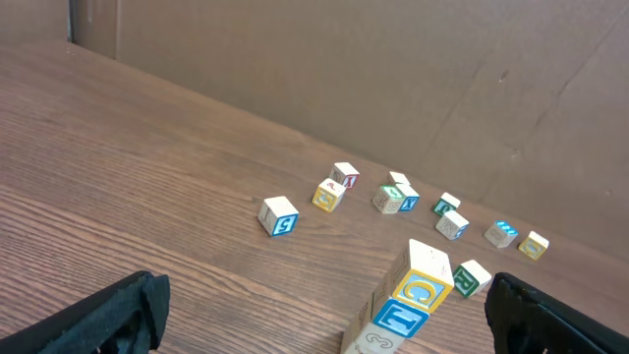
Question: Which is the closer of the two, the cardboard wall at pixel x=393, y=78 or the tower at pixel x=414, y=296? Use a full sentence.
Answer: Weighing the cardboard wall at pixel x=393, y=78 against the tower at pixel x=414, y=296 for camera distance, the nearer is the tower.

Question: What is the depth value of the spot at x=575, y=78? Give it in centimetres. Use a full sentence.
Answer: The camera sees the spot at x=575, y=78 at a depth of 51.7 cm.

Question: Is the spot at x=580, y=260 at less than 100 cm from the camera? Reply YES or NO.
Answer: YES

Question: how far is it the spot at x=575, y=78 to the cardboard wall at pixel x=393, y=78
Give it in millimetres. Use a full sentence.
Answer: The 3D distance between the spot at x=575, y=78 and the cardboard wall at pixel x=393, y=78 comes to 291 mm.

